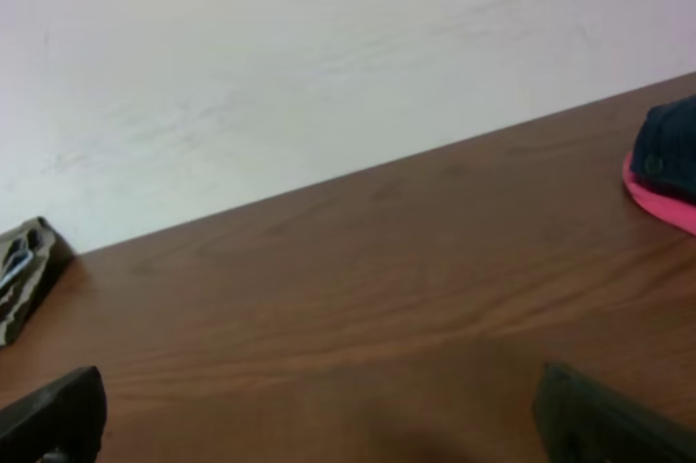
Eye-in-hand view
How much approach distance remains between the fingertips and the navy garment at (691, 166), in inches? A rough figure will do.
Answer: 9 in
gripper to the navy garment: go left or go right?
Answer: right
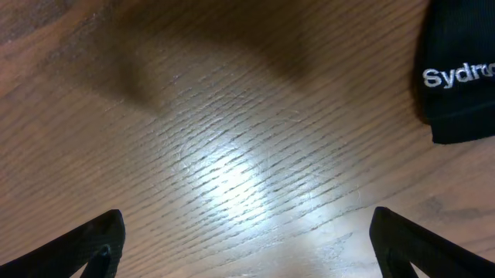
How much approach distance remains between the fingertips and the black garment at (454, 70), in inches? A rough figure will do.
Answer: 2 in
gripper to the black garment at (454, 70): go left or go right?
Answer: right
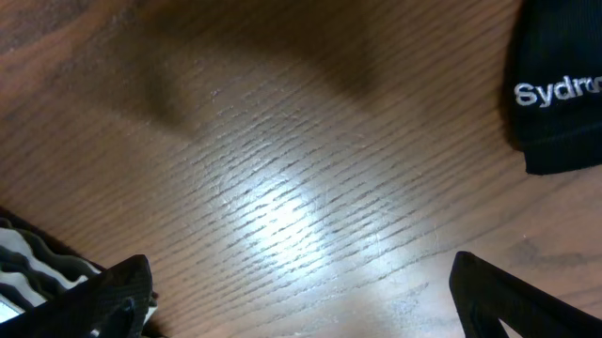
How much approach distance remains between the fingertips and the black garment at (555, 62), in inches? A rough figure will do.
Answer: 2 in
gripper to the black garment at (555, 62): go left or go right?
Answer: right
